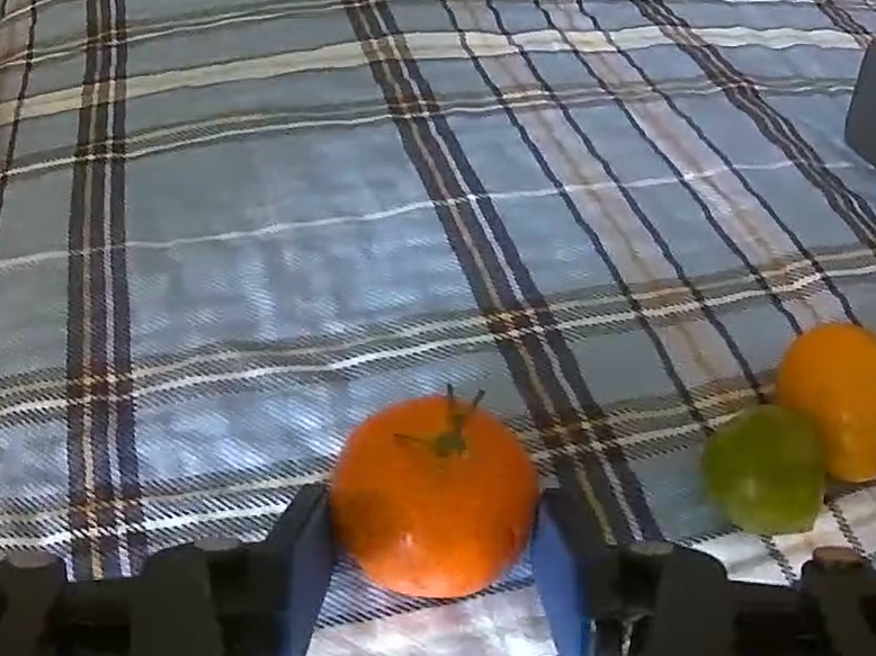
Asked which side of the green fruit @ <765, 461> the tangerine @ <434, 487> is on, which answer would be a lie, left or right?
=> Right
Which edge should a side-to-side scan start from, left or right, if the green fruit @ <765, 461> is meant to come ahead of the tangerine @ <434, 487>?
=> Right
